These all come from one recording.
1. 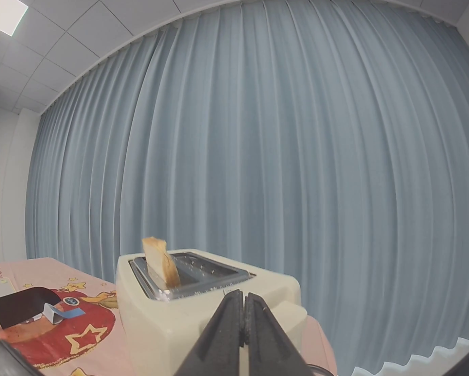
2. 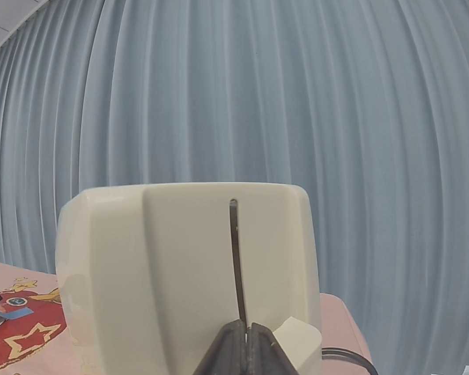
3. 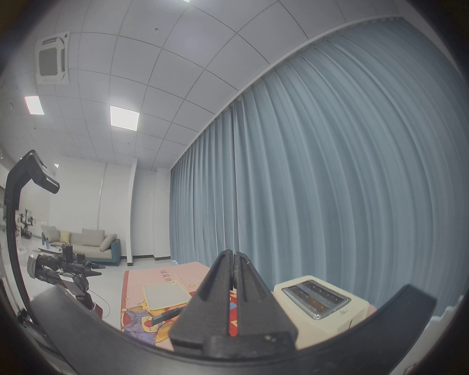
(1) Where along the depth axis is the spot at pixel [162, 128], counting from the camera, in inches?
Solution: 87.1
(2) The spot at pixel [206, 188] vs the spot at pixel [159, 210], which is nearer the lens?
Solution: spot at pixel [206, 188]
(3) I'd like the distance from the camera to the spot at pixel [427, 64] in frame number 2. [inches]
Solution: 26.5
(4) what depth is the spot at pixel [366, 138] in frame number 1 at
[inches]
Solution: 29.7
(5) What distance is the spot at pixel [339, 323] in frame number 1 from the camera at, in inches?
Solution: 25.6
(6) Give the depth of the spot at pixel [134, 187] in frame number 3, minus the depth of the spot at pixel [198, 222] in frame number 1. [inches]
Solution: 95.6
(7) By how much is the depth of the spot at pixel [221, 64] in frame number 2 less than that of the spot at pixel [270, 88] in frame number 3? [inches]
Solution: 13.2
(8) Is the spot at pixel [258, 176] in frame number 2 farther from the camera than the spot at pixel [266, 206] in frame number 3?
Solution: no
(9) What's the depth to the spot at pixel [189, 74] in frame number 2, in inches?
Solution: 36.8
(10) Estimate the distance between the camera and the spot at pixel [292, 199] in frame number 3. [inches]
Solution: 36.8
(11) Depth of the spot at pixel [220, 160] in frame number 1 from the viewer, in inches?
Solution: 37.7
